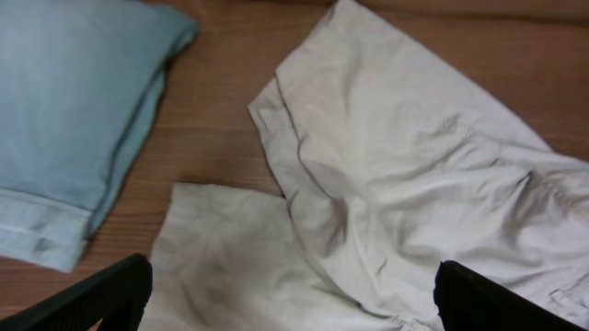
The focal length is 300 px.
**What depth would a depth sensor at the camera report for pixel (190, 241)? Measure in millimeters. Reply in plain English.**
About 351 millimetres.

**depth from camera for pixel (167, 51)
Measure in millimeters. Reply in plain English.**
Looks like 319 millimetres.

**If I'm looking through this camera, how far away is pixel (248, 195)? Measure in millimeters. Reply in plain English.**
Estimated at 359 millimetres.

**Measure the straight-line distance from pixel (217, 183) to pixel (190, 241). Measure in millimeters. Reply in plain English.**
74 millimetres

